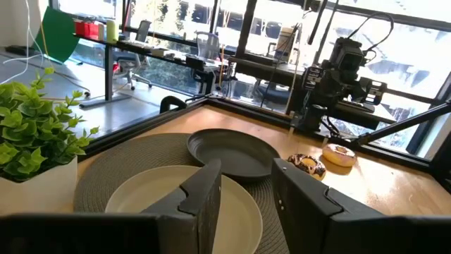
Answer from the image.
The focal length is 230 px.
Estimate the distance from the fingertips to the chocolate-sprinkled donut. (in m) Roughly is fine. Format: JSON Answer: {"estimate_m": 0.41}
